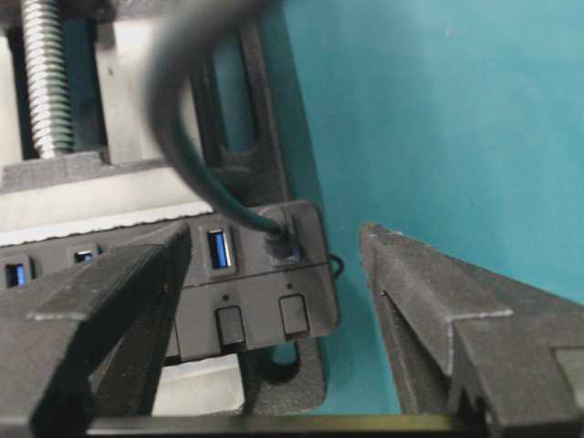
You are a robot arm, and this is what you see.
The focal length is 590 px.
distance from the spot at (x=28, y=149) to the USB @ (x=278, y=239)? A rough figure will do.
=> My estimate is 106 mm.
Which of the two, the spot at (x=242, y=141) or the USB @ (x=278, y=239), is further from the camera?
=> Farther: the spot at (x=242, y=141)
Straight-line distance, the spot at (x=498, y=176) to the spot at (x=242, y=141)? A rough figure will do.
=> It comes to 114 mm.
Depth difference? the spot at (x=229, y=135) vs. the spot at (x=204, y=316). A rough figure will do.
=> It's 70 mm deeper.
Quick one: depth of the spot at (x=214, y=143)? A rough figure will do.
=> It's roughly 241 mm from the lens.
